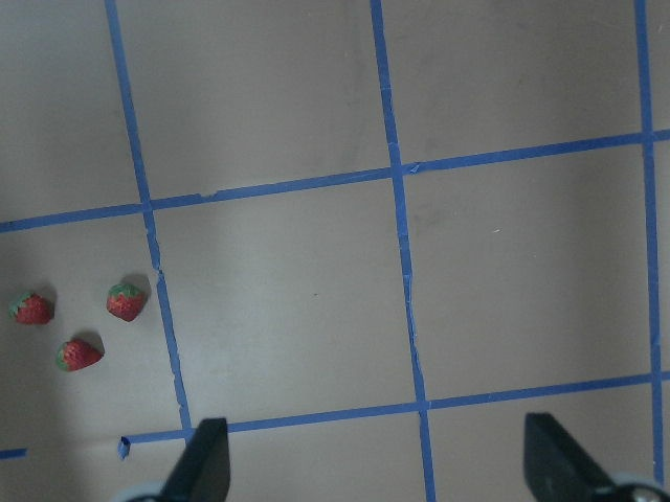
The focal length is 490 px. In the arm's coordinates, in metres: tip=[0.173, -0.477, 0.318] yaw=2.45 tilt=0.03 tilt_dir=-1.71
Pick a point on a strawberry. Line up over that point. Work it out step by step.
Strawberry: at (31, 309)
Going straight down, the gripper lands at: (357, 286)
Gap right in the picture ≈ -0.311 m
Gap up in the picture ≈ -0.012 m
Picture right, in the arm's axes = (cos(yaw), sin(yaw)) = (cos(2.45), sin(2.45)) = (-0.770, 0.638)
Picture up, in the arm's axes = (-sin(yaw), cos(yaw)) = (-0.638, -0.770)
Move = gap right × picture right + gap up × picture up = -0.311 × (-0.770, 0.638) + (-0.012) × (-0.638, -0.770) = (0.247, -0.189) m
New position = tip + move = (0.173, -0.477) + (0.247, -0.189) = (0.420, -0.666) m
Distance to move = √(0.247² + (-0.189)²) = 0.311 m
Lined up to begin with (within 0.02 m)? 0.311 ≥ 0.02, so no
